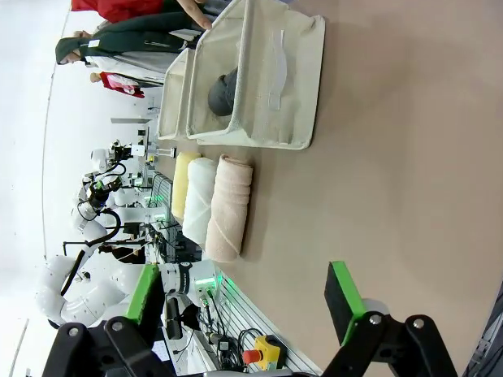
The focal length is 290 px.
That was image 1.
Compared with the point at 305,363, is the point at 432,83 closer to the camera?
yes
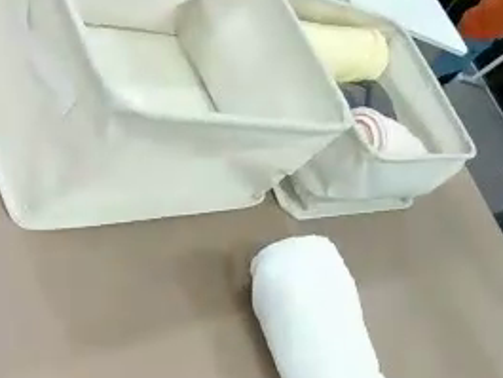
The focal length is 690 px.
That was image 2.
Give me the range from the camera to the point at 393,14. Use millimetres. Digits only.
1302
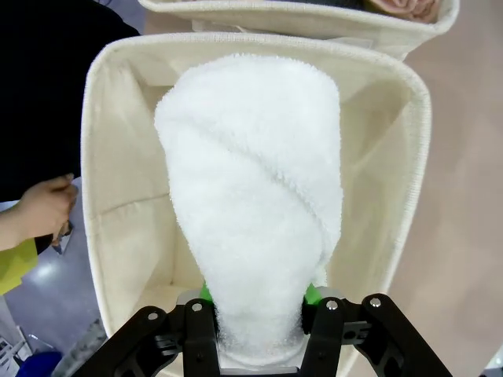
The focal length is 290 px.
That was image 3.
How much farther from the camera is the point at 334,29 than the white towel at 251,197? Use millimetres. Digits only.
61
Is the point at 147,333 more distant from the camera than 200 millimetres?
no
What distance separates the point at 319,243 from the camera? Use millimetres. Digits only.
102
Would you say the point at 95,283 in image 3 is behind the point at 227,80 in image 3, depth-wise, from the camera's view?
yes
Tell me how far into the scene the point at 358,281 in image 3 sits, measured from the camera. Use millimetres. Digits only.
205
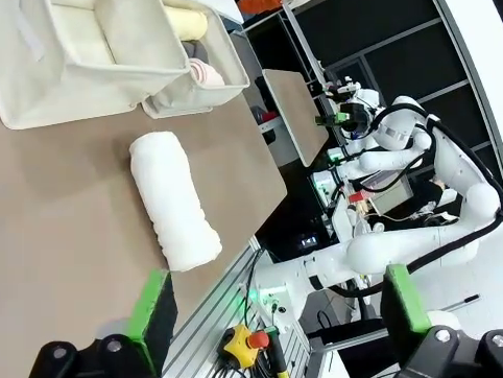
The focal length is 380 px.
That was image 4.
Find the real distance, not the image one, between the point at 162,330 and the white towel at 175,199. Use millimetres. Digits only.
414
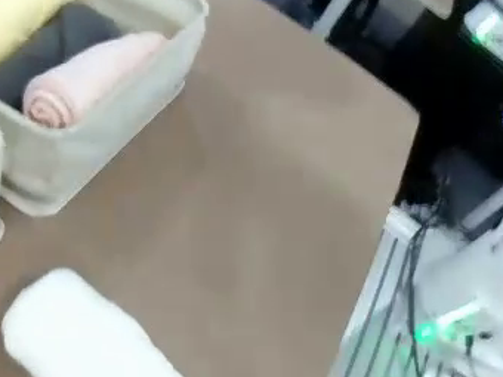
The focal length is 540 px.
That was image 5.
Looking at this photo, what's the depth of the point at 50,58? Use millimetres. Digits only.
481
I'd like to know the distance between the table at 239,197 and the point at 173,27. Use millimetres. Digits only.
208
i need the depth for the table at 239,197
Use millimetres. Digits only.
591
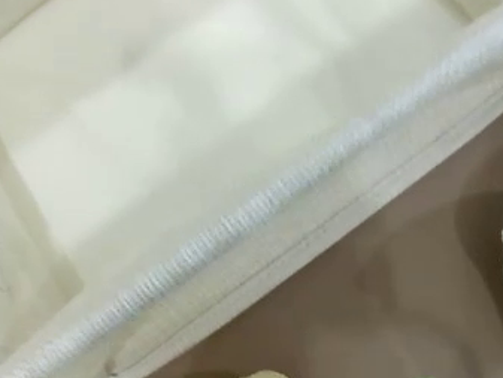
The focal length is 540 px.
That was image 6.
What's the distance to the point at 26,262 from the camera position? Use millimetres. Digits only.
228
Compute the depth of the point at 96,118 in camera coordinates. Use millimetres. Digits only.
271
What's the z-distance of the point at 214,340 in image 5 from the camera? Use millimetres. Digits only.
477
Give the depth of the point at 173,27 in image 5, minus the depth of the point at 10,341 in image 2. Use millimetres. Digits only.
183
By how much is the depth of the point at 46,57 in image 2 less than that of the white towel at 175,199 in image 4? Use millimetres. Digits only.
85
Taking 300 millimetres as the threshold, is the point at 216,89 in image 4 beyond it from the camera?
yes
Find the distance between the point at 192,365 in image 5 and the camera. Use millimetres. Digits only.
454
